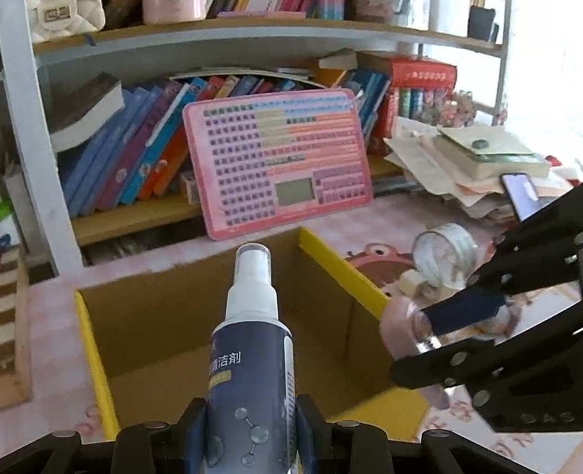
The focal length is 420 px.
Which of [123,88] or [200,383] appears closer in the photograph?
[200,383]

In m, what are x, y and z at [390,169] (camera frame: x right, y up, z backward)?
(0.199, 0.138, -0.821)

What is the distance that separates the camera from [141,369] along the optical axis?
0.404 m

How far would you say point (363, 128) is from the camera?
0.827m

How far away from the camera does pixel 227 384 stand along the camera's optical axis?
5.20 inches

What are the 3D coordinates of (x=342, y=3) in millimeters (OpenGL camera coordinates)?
(92, 405, -636)

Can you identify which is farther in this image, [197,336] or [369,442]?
[197,336]

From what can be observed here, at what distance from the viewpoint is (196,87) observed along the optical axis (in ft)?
2.061

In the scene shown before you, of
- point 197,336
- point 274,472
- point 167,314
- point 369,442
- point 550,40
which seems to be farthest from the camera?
point 550,40

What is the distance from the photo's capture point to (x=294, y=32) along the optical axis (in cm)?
69.0

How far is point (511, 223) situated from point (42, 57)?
0.847 meters

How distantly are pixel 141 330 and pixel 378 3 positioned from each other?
648 mm

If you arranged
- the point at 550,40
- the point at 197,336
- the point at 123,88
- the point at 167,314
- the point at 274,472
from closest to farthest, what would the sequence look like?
1. the point at 274,472
2. the point at 167,314
3. the point at 197,336
4. the point at 123,88
5. the point at 550,40

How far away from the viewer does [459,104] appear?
89.0 centimetres

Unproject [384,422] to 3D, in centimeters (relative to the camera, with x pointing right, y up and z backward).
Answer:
(7.0, -13.1, -27.6)

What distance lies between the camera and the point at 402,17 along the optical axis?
2.108 ft

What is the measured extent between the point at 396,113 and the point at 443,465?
2.841 feet

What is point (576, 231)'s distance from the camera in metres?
0.160

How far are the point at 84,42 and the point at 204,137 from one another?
232mm

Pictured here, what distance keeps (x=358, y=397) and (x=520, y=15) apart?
1.514m

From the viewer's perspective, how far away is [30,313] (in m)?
0.472

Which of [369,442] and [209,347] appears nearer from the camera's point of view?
[369,442]

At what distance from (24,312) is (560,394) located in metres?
0.550
